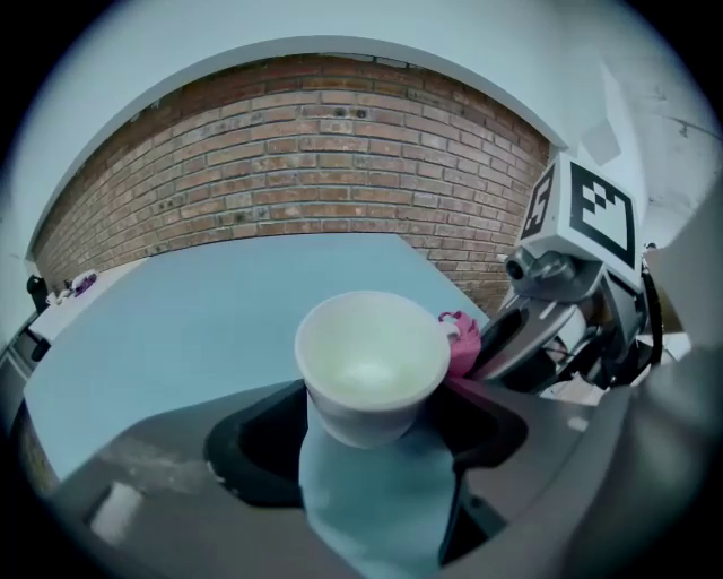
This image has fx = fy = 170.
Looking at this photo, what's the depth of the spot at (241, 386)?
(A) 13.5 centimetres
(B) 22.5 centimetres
(A) 13.5 centimetres
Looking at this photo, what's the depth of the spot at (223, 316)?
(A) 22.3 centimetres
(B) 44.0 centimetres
(A) 22.3 centimetres
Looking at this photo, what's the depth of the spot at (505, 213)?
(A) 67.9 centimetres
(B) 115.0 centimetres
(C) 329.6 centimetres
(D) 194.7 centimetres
(A) 67.9 centimetres
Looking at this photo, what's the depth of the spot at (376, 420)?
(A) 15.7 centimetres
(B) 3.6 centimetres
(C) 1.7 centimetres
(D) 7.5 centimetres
(D) 7.5 centimetres
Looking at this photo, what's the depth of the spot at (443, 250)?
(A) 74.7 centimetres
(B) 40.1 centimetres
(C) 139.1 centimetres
(A) 74.7 centimetres
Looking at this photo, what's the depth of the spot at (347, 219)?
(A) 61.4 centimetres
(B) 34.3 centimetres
(A) 61.4 centimetres
